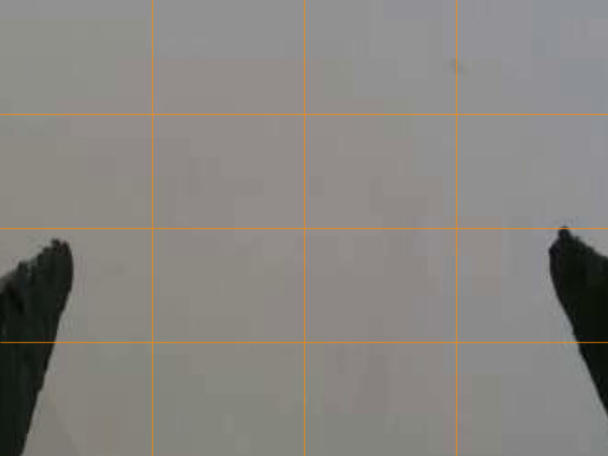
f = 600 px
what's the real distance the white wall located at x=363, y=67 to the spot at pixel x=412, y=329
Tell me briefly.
Close to 378 mm.

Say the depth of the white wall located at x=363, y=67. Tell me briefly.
Roughly 1124 mm from the viewpoint.

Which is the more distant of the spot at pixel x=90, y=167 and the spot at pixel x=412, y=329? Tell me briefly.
The spot at pixel x=412, y=329 is farther.

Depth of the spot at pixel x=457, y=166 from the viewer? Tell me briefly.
Around 1177 mm.

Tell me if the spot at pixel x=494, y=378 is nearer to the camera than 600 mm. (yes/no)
No

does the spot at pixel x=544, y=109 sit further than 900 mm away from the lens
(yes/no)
Yes

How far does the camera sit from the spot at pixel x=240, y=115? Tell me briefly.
The spot at pixel x=240, y=115 sits about 1058 mm away.

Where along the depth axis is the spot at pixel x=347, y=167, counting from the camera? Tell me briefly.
Somewhere near 1115 mm.

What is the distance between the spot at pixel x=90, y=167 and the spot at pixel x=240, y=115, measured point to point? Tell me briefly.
Best guess: 264 mm.

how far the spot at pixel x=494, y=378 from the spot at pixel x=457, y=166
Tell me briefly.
Estimated: 320 mm.

